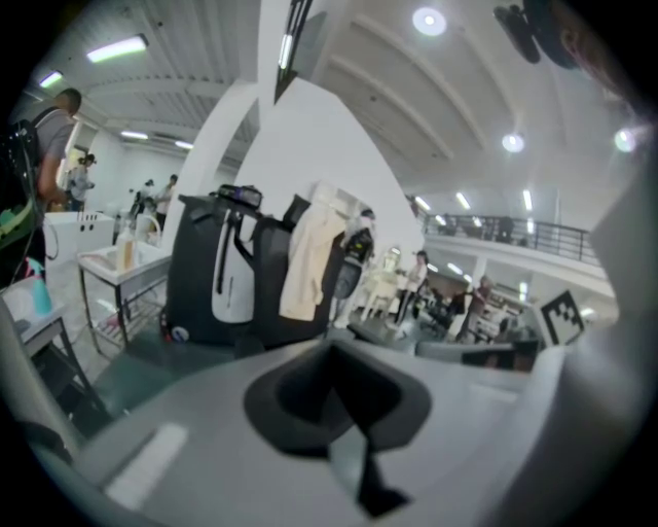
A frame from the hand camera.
Given the point at (467, 243) and the point at (447, 265), the farther one from the lens is the point at (447, 265).
Given the point at (276, 257) and the point at (244, 226), the farther one from the lens is the point at (244, 226).
Given the point at (443, 151) and the point at (331, 204), the farther one from the lens is the point at (443, 151).
The range from the camera to the point at (443, 216) is 5.11 metres.
The vector from the point at (276, 257) to the point at (331, 204) has a length of 1.81 metres.
The point at (443, 216) and the point at (447, 265) are 2.34 metres apart.
